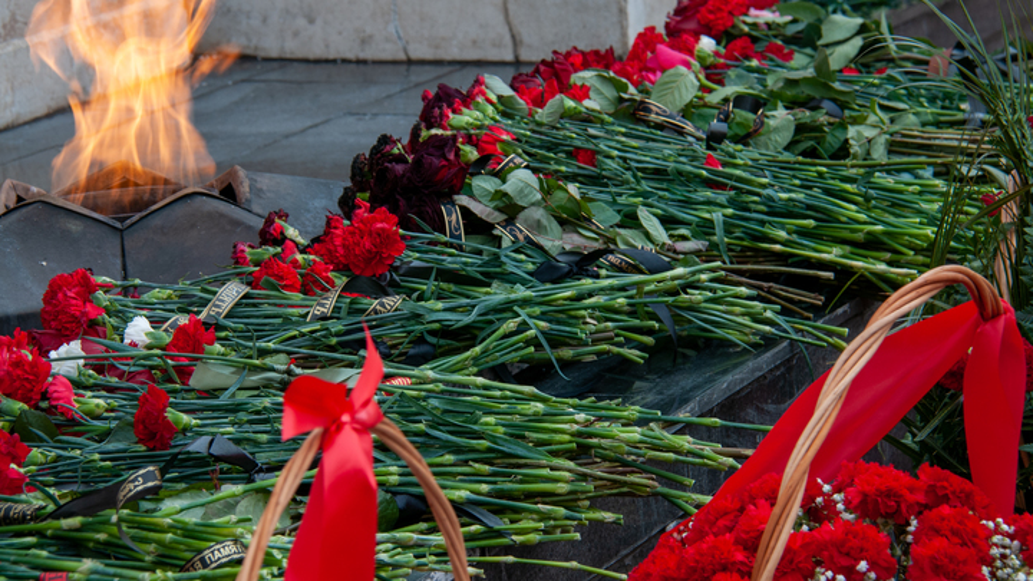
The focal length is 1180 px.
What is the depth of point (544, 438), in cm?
124.1
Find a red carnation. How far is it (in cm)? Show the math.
Location: (885, 495)
Opposite edges: (845, 492), (924, 498)
Size in pixels = √((924 − 845)² + (498 − 492)²) = 79 px
Physical size ≈ 6.5 cm
Distance from the camera = focal length × physical size ÷ size in pixels = 1180 × 6.5 ÷ 79 = 97.1 cm
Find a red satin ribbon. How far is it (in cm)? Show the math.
Location: (907, 388)
Opposite edges: (720, 488), (1025, 370)
Size in pixels = √((1025 − 720)² + (488 − 370)²) = 327 px
Physical size ≈ 28.0 cm
Distance from the camera = focal length × physical size ÷ size in pixels = 1180 × 28.0 ÷ 327 = 101.0 cm
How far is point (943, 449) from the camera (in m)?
1.189
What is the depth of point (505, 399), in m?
1.297
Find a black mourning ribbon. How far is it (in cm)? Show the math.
Location: (149, 482)
Opposite edges: (43, 520), (238, 448)
Size in pixels = √((238 − 43)² + (520 − 448)²) = 208 px
Physical size ≈ 18.8 cm
Distance from the camera = focal length × physical size ÷ size in pixels = 1180 × 18.8 ÷ 208 = 106.7 cm
